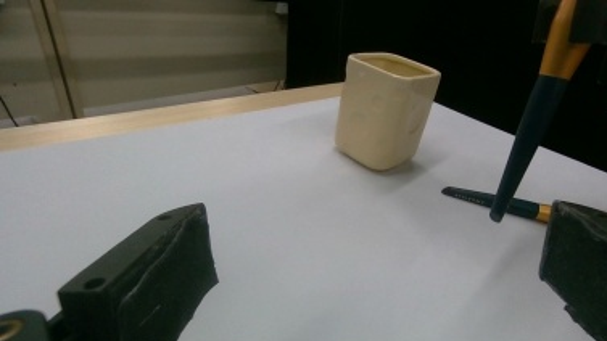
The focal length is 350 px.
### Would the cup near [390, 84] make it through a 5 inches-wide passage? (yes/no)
Yes.

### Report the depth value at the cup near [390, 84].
13.1 inches.

